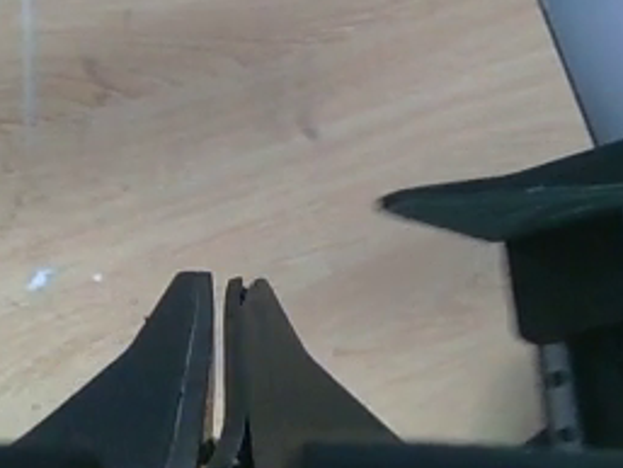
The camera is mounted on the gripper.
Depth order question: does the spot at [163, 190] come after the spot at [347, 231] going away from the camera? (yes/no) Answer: No.
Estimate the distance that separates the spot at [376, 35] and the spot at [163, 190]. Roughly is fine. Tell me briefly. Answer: That's roughly 23 centimetres.
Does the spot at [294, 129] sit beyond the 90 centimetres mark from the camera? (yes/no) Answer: No.
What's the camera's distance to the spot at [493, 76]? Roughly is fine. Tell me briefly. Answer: I'd estimate 78 centimetres.
